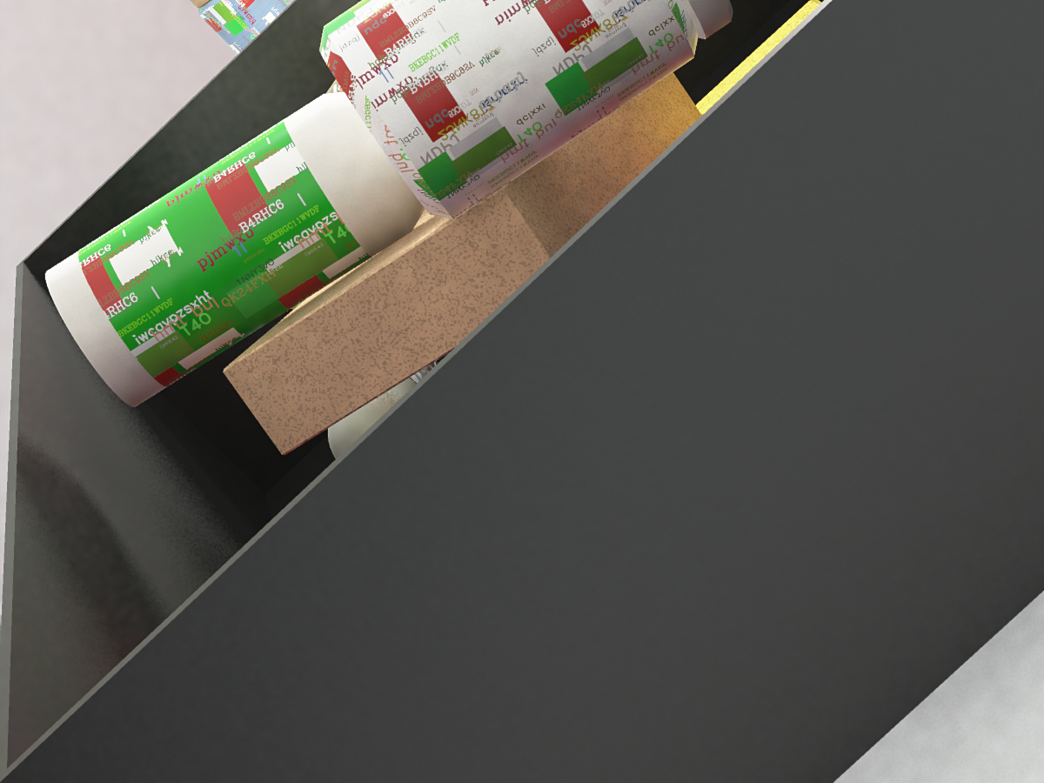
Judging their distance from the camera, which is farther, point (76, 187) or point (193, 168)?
point (76, 187)

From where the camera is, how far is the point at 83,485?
1038mm

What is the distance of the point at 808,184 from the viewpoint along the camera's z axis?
71.1 cm

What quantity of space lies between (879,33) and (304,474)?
65.6cm

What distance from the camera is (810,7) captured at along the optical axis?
44.97 inches

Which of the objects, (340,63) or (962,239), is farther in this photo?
(340,63)

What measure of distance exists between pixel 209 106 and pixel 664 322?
603 millimetres

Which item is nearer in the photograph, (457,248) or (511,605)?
(511,605)

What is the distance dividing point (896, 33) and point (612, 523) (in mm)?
152

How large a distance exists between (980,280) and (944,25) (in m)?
0.071

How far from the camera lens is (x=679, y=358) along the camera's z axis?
0.719m

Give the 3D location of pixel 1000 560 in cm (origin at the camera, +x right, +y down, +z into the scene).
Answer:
(13.4, 4.8, 75.2)

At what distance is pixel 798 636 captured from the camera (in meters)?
0.748

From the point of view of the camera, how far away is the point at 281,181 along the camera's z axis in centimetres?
100.7

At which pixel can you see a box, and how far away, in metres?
(444, 277), 0.962 metres

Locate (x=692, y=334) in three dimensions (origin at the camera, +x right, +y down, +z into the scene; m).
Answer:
(0.046, -0.015, 0.718)

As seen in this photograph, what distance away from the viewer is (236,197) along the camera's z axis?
1.009m

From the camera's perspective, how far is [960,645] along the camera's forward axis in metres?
0.757
